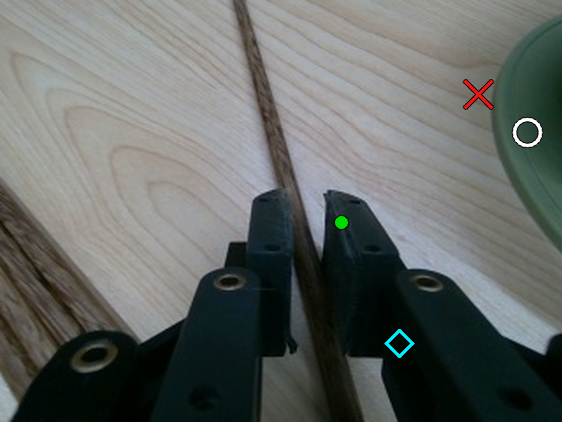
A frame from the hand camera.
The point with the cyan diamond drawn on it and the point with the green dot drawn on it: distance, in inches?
1.1
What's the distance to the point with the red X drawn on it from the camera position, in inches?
5.7
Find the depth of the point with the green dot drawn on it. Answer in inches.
3.4
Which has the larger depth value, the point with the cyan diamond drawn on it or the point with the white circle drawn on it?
point with the white circle drawn on it
